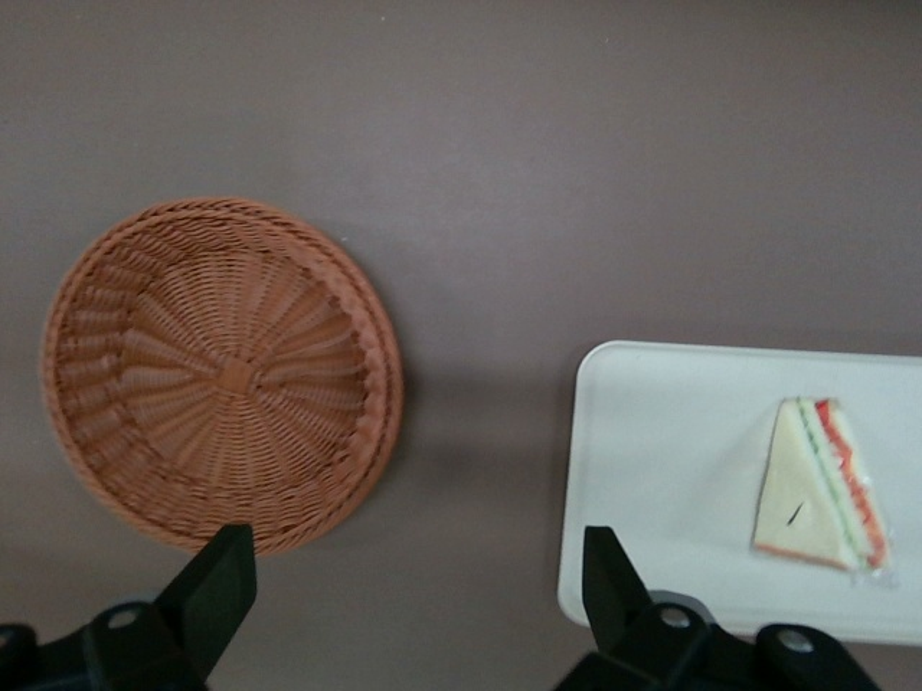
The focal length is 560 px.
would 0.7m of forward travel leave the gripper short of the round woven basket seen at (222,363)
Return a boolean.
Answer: false
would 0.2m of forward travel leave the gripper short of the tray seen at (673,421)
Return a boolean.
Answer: true
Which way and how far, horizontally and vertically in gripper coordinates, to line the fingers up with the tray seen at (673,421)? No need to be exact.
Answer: right 0.20m / down 0.06m
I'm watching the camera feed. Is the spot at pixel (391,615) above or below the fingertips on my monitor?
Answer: below
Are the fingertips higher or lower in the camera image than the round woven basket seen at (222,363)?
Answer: lower
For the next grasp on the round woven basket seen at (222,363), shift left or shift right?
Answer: left
